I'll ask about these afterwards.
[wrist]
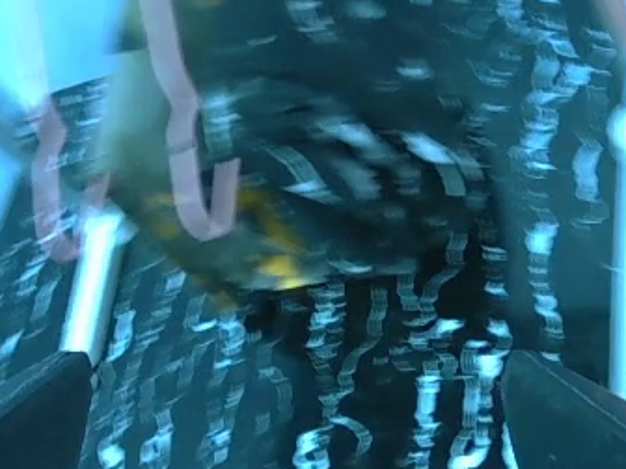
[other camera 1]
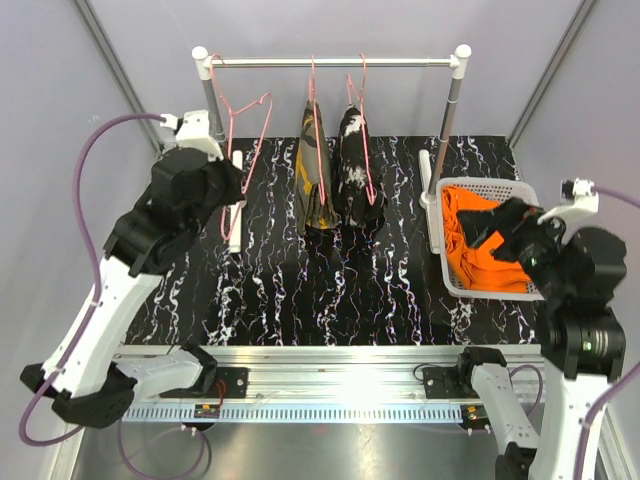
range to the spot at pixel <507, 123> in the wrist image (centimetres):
64.9
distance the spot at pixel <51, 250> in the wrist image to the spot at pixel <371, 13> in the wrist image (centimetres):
53.4
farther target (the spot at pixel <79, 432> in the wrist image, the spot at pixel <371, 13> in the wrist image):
spot at pixel <371, 13> in the wrist image
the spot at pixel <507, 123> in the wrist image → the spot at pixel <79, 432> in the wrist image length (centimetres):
57.1
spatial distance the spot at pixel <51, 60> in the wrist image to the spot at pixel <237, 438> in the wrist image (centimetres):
64.5
